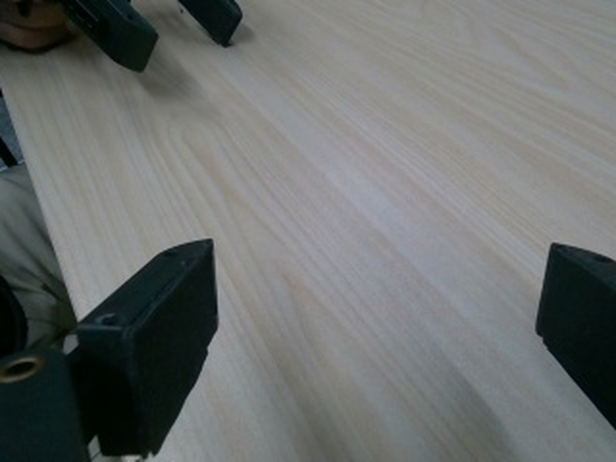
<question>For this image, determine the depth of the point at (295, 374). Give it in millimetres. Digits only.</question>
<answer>131</answer>
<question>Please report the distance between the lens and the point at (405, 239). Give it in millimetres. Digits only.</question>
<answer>157</answer>
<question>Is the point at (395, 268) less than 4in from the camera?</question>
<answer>No.</answer>
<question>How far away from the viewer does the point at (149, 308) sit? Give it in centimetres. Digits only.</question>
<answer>6.9</answer>
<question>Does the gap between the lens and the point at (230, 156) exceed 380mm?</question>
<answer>No.</answer>
